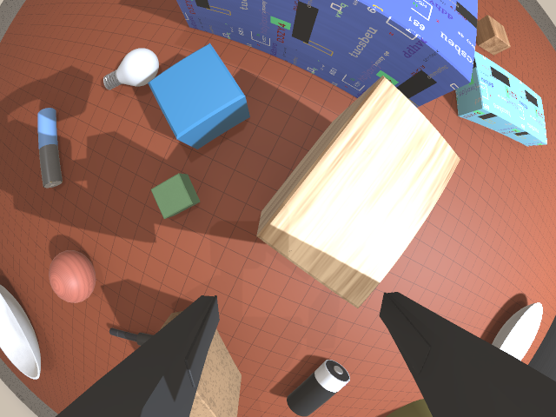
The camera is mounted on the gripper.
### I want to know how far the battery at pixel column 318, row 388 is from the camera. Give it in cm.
It's roughly 14 cm from the lens.

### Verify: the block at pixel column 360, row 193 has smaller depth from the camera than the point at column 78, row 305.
yes

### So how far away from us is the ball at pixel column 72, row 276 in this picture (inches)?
4 in, roughly.

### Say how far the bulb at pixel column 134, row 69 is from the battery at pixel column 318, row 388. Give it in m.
I get 0.25 m.

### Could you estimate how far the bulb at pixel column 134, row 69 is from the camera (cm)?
Looks like 11 cm.

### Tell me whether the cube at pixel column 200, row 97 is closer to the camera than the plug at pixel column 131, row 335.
yes

